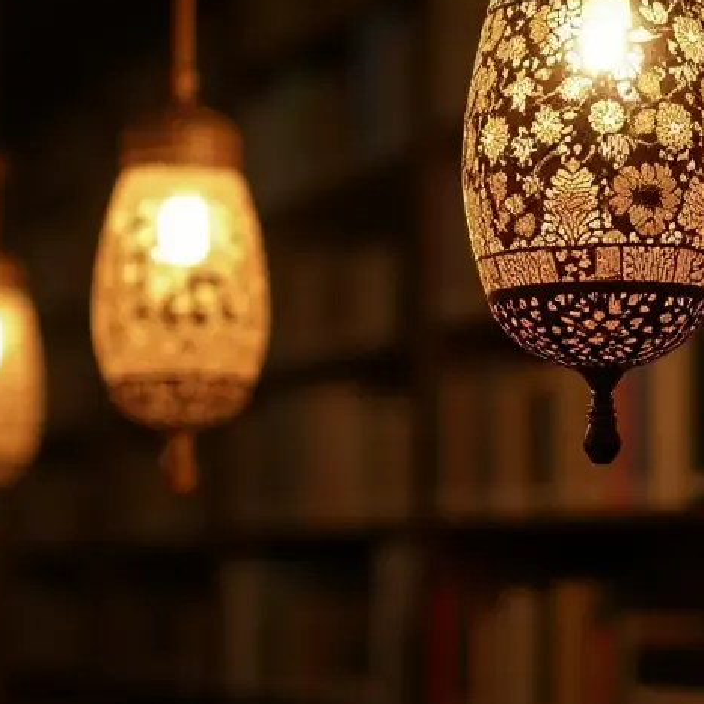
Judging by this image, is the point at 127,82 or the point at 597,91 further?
the point at 127,82

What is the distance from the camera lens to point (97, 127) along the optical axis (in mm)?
6122

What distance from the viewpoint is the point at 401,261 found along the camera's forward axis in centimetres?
421

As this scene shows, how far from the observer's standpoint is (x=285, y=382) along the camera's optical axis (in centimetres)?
482

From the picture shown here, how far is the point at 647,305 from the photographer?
5.16ft

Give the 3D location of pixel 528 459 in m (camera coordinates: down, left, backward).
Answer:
(0.19, -0.31, -3.62)

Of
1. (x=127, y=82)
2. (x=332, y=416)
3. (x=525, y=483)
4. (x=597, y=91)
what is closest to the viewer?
(x=597, y=91)

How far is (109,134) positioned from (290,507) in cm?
181

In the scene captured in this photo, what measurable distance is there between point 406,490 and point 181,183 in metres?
1.81

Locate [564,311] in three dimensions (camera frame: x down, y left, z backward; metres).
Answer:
(-0.03, -0.17, -1.58)

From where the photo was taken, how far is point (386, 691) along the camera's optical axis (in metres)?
4.09

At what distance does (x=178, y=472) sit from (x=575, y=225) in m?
0.95

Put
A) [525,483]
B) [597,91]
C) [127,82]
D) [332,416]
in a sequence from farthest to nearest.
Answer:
1. [127,82]
2. [332,416]
3. [525,483]
4. [597,91]

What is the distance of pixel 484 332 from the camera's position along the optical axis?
12.6 feet

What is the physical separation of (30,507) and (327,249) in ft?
7.72

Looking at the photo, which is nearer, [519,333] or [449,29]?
[519,333]

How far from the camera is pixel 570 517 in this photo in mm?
3448

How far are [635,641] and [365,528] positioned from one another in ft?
3.23

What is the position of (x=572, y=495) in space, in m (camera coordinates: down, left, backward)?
(0.24, -0.37, -3.46)

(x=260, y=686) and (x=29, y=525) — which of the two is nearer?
(x=260, y=686)

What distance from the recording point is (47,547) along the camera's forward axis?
6.39 metres

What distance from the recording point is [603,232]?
5.05 feet

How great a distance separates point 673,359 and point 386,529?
43.8 inches
